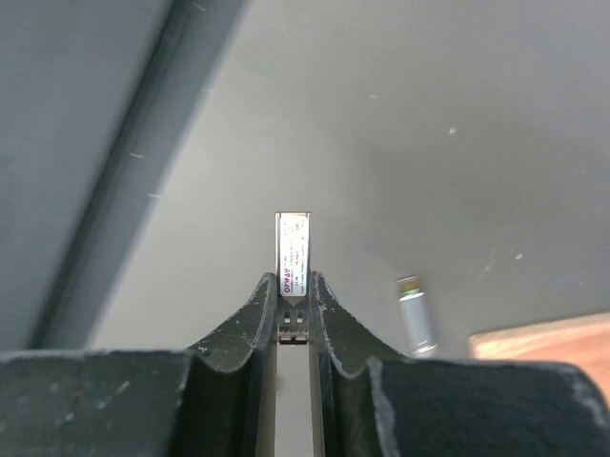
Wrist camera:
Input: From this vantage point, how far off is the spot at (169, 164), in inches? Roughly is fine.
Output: ~10 in
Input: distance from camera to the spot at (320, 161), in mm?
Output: ~239 mm
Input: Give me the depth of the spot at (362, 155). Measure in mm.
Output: ~236 mm
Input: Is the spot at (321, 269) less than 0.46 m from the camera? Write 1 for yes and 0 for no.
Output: 1
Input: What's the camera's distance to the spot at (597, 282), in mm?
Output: ~242 mm
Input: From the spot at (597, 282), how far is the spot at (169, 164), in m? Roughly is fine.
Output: ~0.29 m
